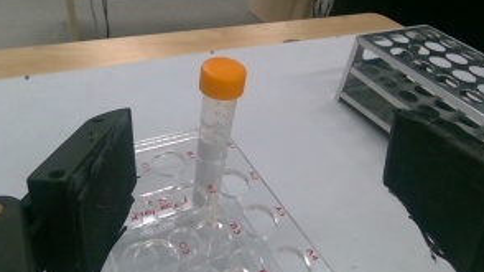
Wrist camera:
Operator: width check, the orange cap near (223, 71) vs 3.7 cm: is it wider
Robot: no
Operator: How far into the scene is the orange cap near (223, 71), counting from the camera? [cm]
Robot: 15.8 cm
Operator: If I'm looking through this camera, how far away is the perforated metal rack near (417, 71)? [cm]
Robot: 29.0 cm
